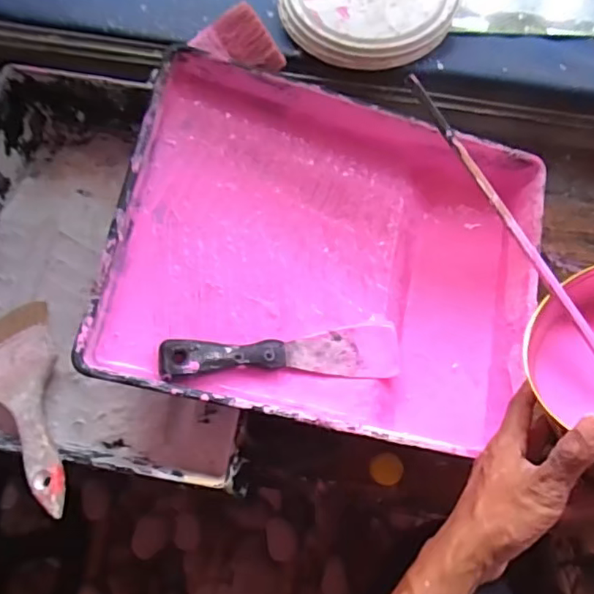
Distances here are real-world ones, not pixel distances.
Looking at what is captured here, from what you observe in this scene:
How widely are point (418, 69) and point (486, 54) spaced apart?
79 mm

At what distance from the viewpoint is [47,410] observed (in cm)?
48.7

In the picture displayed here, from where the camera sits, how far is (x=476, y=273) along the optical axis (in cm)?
54.1

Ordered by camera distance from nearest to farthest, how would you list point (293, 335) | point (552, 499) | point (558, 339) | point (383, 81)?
point (552, 499), point (558, 339), point (293, 335), point (383, 81)

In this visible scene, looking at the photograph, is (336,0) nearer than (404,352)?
No

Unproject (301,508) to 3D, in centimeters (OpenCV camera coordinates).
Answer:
(1.0, 45.3, 119.9)

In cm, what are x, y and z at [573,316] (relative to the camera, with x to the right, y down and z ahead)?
(20.2, 1.4, 40.7)

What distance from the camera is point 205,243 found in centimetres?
46.6

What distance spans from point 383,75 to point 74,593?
1248 millimetres

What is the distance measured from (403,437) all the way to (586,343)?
15.1 centimetres

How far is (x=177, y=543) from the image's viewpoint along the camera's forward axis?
1.217m

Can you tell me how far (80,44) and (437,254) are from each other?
1.435 feet

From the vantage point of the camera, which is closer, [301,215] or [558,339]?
[558,339]

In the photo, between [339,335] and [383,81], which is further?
[383,81]

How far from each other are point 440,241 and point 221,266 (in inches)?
8.72

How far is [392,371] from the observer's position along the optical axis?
490mm

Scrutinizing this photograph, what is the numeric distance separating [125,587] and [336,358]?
1.010 m

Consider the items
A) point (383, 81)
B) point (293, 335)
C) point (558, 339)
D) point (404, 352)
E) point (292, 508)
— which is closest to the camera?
point (558, 339)

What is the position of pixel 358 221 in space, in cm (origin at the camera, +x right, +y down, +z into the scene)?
(5.7, -7.0, 51.5)

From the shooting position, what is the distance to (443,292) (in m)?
0.535

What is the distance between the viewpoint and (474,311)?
0.531 meters

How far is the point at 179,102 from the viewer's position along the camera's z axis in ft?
1.591

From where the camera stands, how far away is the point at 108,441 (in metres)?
0.481
